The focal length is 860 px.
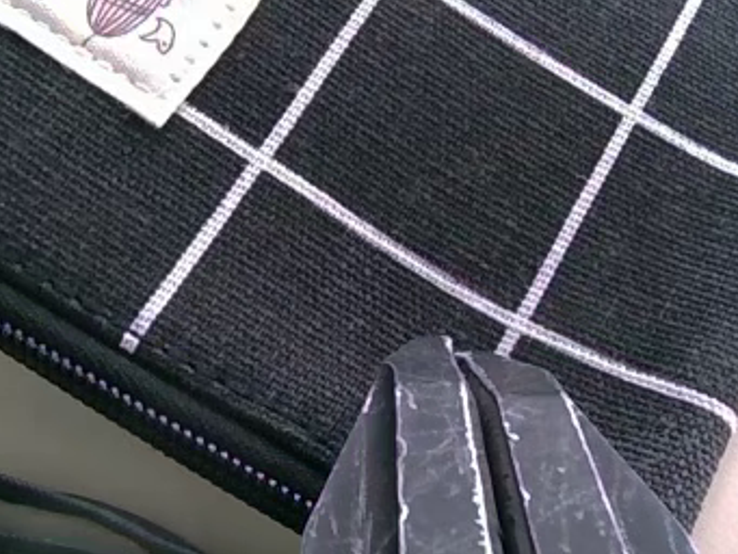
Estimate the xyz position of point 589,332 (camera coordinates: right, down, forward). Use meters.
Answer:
(0.030, 0.007, 0.114)

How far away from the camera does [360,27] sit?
0.128 metres

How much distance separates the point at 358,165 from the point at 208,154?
20 mm

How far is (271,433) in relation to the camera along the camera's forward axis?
3.97 inches

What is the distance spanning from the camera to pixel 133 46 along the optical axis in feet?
0.394

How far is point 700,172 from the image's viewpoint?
12.8 centimetres

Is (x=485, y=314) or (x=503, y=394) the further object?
(x=485, y=314)

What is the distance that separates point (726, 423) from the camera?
0.114 m

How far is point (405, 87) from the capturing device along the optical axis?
12.5 centimetres

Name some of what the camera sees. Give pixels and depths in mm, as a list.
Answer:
- strap [11, 544]: 114 mm

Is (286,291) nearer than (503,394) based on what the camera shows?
No

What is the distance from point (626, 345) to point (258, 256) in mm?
50

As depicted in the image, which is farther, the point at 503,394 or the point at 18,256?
the point at 18,256

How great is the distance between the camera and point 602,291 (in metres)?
0.117

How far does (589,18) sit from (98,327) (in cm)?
8.9

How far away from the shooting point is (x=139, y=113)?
0.381ft

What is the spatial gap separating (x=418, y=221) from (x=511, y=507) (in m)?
0.058

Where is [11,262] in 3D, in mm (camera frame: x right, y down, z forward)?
(-43, -2, 104)
